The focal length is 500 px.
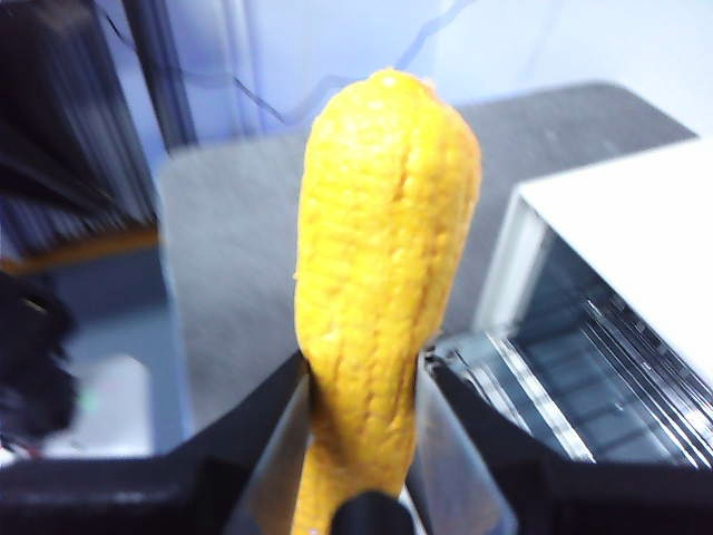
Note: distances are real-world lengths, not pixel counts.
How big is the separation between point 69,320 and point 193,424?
132 mm

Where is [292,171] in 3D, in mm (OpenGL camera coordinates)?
(-99, 130, -685)

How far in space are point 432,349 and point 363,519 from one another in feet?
0.132

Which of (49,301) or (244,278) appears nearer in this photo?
(49,301)

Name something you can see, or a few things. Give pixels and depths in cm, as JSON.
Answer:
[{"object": "corn", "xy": [379, 280], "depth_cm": 10.8}]

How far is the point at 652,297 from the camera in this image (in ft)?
0.879

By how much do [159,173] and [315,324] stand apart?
63.6 centimetres

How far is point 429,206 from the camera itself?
0.104 m

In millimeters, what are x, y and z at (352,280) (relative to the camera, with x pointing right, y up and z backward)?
(-3, -3, -109)

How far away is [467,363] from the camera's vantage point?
47.4 cm

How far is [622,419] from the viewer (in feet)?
1.377

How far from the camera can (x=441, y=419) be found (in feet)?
0.301

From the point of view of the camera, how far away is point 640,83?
2.648 ft

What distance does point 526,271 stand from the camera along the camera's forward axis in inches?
14.32

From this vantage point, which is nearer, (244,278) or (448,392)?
(448,392)

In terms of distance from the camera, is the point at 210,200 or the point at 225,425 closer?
the point at 225,425

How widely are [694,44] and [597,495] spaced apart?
2.802 feet

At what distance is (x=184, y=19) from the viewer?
3.608 ft
